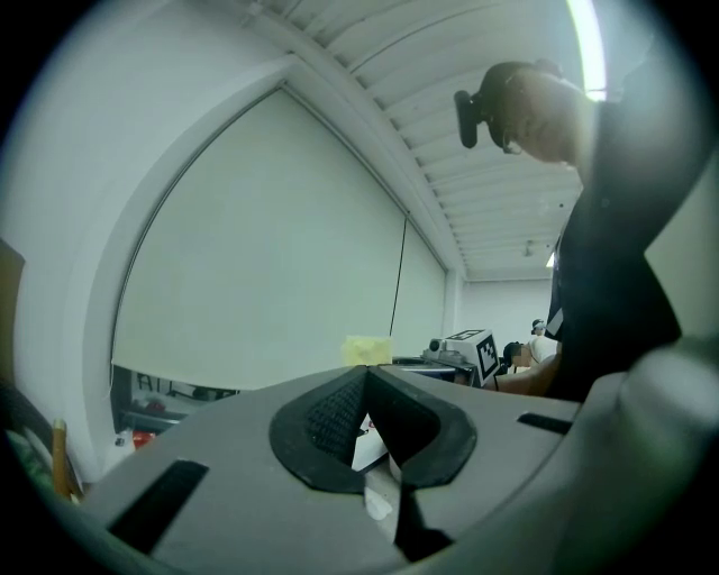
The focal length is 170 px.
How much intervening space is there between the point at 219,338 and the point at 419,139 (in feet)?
6.749

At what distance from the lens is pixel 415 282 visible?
74.78 inches

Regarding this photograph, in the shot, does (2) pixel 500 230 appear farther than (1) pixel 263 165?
Yes

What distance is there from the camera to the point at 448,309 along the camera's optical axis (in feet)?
8.856

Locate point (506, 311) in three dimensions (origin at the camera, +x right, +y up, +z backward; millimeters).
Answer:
(2854, -561, -2787)

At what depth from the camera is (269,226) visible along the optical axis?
0.743 metres

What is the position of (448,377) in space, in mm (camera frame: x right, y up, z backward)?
(105, -116, -181)

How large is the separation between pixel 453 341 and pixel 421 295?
190.4 centimetres

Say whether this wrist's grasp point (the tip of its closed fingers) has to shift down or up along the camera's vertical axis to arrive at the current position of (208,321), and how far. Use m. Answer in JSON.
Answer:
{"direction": "down", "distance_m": 0.100}

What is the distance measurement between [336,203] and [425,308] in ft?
5.424

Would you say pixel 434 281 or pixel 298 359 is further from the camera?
pixel 434 281

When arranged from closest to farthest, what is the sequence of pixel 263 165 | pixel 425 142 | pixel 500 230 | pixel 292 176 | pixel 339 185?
pixel 263 165, pixel 292 176, pixel 339 185, pixel 425 142, pixel 500 230

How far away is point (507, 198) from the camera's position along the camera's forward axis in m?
1.541

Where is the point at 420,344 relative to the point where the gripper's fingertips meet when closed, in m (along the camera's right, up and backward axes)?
(0.701, -0.698, -1.866)

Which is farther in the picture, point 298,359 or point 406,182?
point 406,182

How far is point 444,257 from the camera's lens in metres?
2.610

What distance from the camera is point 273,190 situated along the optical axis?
751 mm

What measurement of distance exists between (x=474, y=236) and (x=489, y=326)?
183.4 cm

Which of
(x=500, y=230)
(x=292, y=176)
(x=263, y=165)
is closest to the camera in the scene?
(x=263, y=165)

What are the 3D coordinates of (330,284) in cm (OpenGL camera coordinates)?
(-19.8, -0.6, -101.5)

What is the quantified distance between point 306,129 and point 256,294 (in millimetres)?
1116

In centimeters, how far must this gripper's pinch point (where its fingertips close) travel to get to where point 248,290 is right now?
76.0

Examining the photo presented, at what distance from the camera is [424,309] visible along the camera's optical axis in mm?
2077

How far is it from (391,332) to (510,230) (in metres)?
2.316

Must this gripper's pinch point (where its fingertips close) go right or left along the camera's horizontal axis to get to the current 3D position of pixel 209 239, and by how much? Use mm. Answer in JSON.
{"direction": "left", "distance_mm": 641}

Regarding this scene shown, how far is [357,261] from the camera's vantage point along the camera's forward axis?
1203 millimetres

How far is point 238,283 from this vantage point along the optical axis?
636 mm
